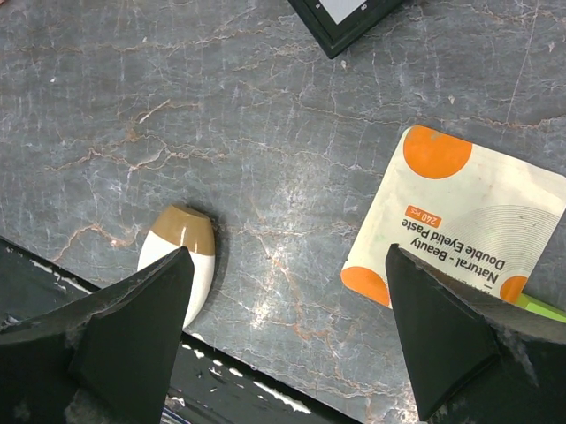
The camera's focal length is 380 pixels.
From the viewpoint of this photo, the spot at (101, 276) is 0.334 meters away.
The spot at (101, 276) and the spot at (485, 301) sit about 0.322 meters from each other.
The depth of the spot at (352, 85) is 0.251 meters.
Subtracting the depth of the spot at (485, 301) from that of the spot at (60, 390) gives -0.024 meters.
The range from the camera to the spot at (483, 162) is 0.222 meters.
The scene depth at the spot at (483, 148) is 0.222 meters.
